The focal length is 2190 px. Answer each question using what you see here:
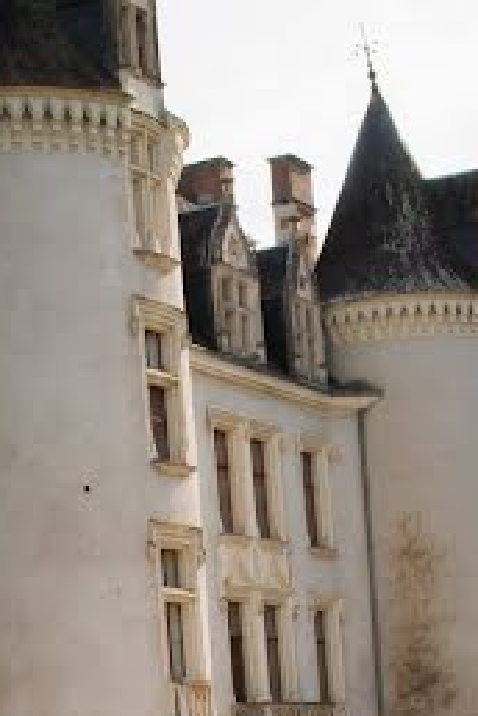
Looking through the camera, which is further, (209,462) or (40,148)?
(209,462)

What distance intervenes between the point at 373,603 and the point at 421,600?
892mm

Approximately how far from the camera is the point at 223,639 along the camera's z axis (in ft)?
115

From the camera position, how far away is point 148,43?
32.1m

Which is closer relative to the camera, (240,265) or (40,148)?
(40,148)

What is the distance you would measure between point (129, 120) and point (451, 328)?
39.5ft

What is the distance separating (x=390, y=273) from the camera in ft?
137

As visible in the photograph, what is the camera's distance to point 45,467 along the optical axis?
96.7 feet

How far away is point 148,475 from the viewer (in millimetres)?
30495

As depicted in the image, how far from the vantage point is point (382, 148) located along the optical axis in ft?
142

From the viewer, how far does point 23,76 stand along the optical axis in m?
30.3

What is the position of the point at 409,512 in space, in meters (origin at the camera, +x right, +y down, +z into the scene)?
(3.16, 2.86, 40.76)

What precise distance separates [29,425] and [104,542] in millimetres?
1883

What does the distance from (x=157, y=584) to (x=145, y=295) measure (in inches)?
163

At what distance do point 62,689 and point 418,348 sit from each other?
14.4 meters

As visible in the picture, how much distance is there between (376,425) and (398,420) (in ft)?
1.41

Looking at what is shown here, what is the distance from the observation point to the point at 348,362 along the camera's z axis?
41.4 meters

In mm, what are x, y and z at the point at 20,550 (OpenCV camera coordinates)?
(-2920, 2585, 29227)

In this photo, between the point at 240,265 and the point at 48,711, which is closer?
the point at 48,711

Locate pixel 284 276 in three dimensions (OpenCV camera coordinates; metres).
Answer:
(0.83, -1.48, 39.99)

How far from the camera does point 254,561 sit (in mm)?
36684
